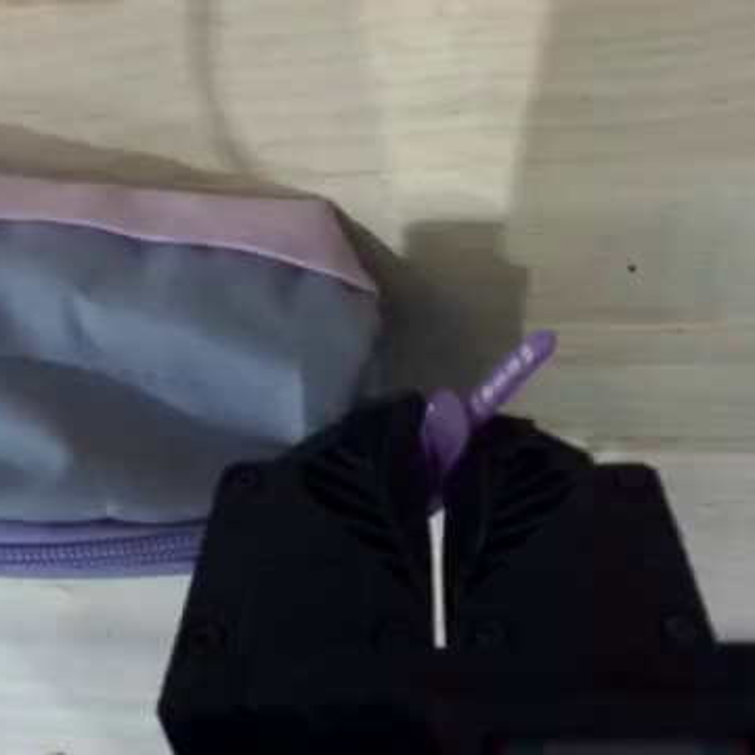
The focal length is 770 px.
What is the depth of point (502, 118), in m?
0.189
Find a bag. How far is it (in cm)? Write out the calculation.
Location: (45, 344)
Opposite edges: (44, 572), (71, 185)
Size in the image = sqrt((71 - 44)^2 + (572 - 185)^2) = 388 px
True size: about 10.2 cm
Depth = focal length * true size / size in the image = 770 * 10.2 / 388 = 20.2 cm
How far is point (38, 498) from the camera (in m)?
0.192
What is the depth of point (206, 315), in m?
0.200
